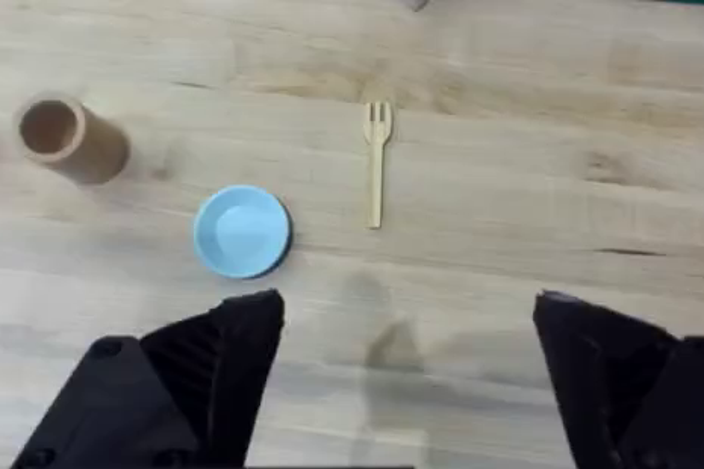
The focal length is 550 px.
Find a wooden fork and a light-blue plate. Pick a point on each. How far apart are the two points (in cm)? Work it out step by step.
Wooden fork: at (376, 159), depth ≈ 47.2 cm
Light-blue plate: at (242, 232), depth ≈ 46.3 cm
Difference in the image plane ≈ 12.7 cm
Depth difference = 47.2 - 46.3 = 0.9 cm
Distance = sqrt(difference in the image plane^2 + depth difference^2) = sqrt(12.7^2 + 0.9^2) = 12.7 cm
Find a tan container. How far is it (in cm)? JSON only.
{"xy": [64, 135], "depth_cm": 45.8}
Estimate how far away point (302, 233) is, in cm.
46.8
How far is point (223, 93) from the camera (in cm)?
48.7
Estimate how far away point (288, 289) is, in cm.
46.1
